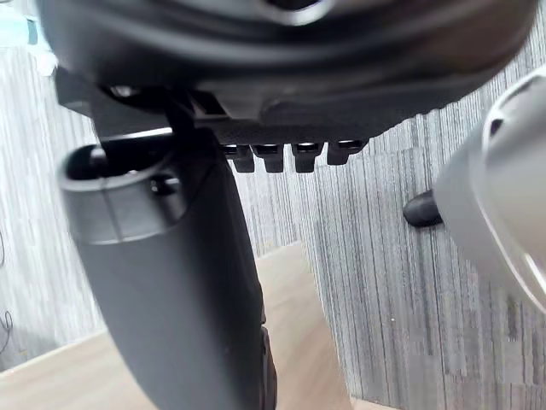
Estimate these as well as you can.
The distance from the camera to the surface at column 382, row 231 is 58.7 centimeters.
The vector from the surface at column 382, row 231 to the surface at column 454, row 334 has a length of 25.2 centimeters.
Between the surface at column 276, row 259 and the surface at column 363, row 194, the nearer to the camera turns out to be the surface at column 276, row 259.
Seen from the camera, the surface at column 243, row 379 lies at a depth of 7.2 centimeters.
